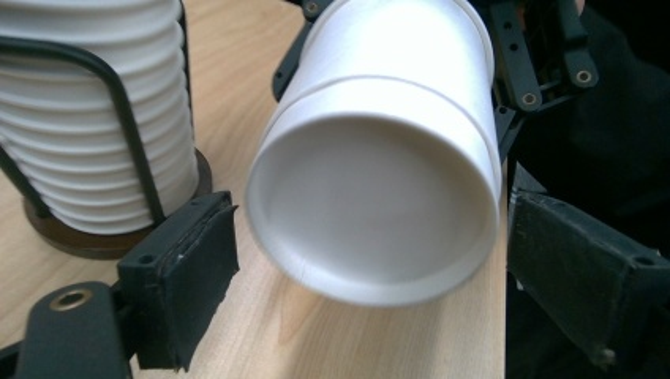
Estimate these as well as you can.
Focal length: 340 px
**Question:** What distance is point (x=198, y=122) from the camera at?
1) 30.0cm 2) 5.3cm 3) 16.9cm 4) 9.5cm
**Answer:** 1)

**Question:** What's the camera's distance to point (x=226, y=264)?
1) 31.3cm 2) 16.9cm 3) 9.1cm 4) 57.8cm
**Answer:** 3)

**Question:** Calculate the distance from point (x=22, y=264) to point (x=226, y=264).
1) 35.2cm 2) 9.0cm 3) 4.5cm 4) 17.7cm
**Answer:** 4)

